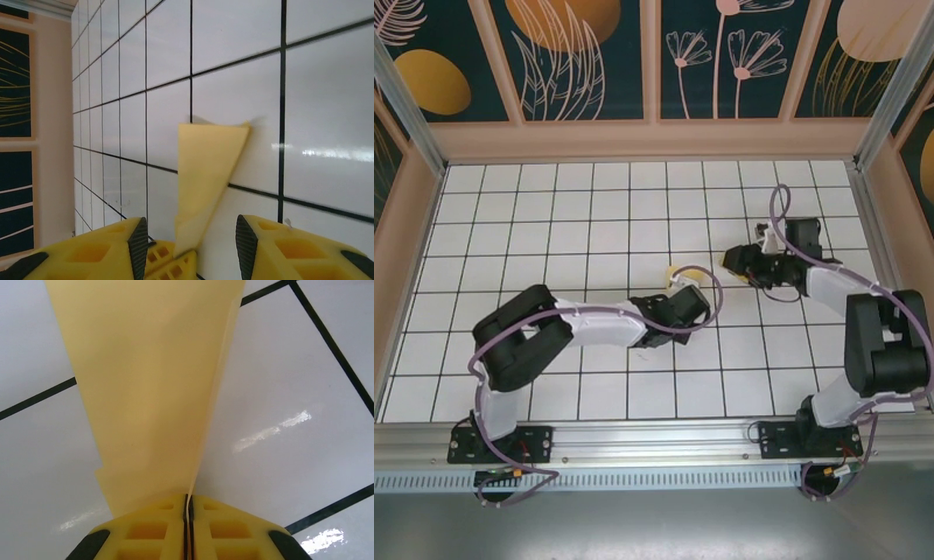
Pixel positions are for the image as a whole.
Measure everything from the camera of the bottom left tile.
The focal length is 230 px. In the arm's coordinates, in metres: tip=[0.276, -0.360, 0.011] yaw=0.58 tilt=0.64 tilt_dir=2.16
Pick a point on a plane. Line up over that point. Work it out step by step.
Plane: pixel (152, 385)
Going straight down, the gripper lands at: (189, 503)
Error right in the image ≈ -0.017 m
Error up in the image ≈ 0.053 m
Image right, in the arm's axes = (cos(yaw), sin(yaw)) = (cos(0.58), sin(0.58)) = (0.836, 0.548)
Image up, in the arm's axes = (-sin(yaw), cos(yaw)) = (-0.548, 0.836)
Move = error right · image right + error up · image up = -0.017 · (0.836, 0.548) + 0.053 · (-0.548, 0.836) = (-0.043, 0.035) m
Goal = tip + move = (0.276, -0.360) + (-0.043, 0.035) = (0.233, -0.325) m
Length of the move = √((-0.043)² + 0.035²) = 0.055 m
Already lined up (within 0.02 m)? 0.055 ≥ 0.02, so no
